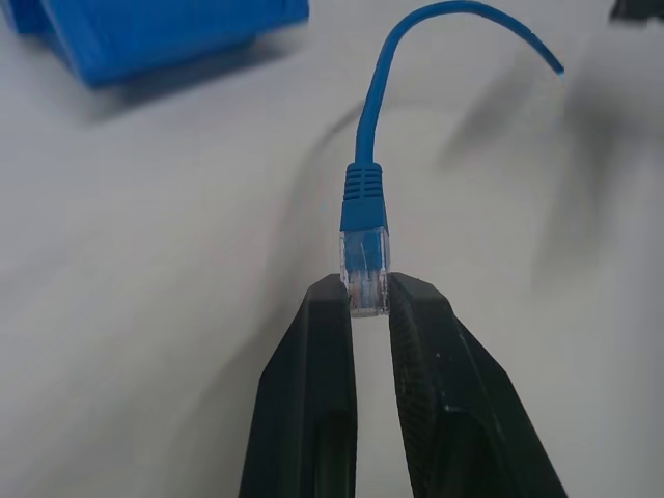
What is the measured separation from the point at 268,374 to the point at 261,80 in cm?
17.0

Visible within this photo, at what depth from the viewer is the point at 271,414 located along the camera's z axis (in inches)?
2.40

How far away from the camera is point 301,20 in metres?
0.21

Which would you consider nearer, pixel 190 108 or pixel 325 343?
pixel 325 343

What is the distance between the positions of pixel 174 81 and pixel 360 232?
0.14m

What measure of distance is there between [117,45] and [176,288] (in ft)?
0.32

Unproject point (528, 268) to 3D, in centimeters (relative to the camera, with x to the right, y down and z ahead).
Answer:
(9.0, 0.8, 18.7)

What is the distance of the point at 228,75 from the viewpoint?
19.6 cm

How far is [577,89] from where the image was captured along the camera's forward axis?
274 millimetres

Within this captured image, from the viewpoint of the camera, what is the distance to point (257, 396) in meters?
0.06

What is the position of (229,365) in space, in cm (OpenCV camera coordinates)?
(-3.3, 3.7, 13.2)

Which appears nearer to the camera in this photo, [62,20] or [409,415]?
[409,415]

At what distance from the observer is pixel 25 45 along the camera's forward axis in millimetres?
172

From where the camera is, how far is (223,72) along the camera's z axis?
19.6 cm

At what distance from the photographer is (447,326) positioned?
0.238 ft

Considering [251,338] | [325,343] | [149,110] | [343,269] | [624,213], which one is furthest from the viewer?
[624,213]

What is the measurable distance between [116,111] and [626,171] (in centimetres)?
27.6
